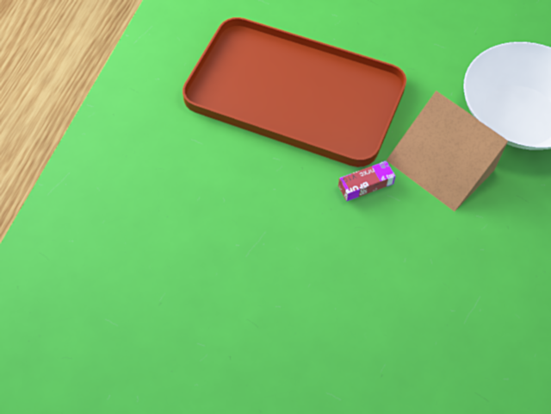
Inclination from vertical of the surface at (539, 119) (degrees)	90
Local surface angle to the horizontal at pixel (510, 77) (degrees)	46
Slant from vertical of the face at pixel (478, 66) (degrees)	29
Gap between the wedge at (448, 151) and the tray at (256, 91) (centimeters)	1.3
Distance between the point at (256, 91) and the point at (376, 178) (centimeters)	21.4
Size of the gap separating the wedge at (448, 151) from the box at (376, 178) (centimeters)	1.2
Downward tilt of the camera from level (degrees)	60
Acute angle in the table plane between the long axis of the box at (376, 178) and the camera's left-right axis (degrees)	23
